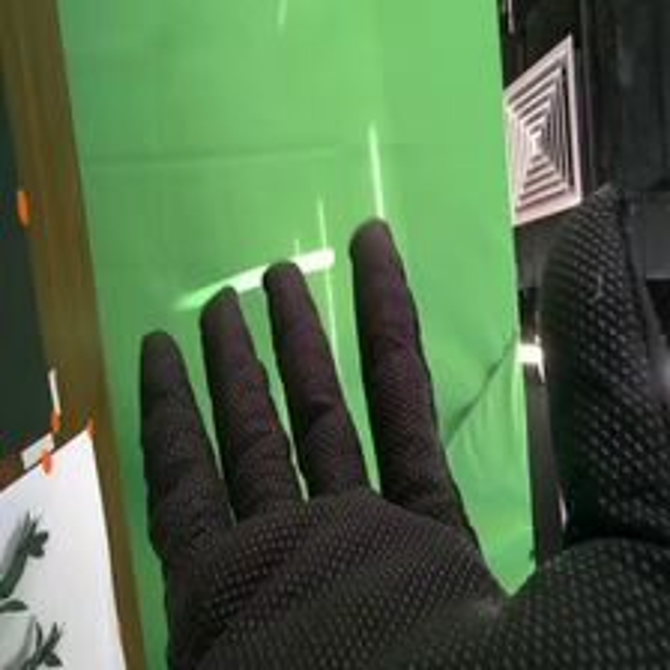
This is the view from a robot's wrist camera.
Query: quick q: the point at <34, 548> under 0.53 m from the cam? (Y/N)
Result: Y
